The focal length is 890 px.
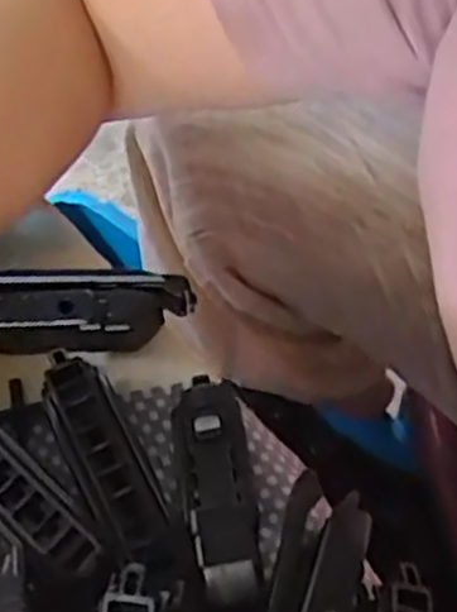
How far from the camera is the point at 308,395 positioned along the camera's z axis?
2.296ft

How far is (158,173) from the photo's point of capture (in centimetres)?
47.3

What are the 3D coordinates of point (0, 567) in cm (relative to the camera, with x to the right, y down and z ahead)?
(-5.8, 6.7, 22.9)

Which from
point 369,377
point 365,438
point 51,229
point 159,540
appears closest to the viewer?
point 159,540

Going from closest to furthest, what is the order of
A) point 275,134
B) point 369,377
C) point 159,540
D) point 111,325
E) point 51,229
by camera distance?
point 159,540
point 111,325
point 51,229
point 275,134
point 369,377

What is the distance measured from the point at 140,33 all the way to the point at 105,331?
11.6 centimetres

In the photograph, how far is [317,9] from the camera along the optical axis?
0.931ft

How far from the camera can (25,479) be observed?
0.261m

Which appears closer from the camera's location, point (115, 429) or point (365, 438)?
point (115, 429)

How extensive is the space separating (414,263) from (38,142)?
0.722 ft

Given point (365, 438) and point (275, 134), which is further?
point (365, 438)

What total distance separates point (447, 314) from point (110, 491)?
16.3 centimetres

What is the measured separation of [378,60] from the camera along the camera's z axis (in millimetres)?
290

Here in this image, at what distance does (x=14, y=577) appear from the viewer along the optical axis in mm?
228

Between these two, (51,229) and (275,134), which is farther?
(275,134)

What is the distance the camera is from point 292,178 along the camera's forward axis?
0.433 meters

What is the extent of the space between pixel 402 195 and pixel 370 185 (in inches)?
0.68

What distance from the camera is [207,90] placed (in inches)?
13.36

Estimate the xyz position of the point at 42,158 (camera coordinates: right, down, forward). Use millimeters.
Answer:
(-67, -53, 319)

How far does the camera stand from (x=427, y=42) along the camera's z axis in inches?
11.05

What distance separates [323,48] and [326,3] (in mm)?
15

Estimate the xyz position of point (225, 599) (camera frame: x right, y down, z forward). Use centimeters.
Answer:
(-0.1, 8.2, 25.0)

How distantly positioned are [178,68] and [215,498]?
16.5 centimetres
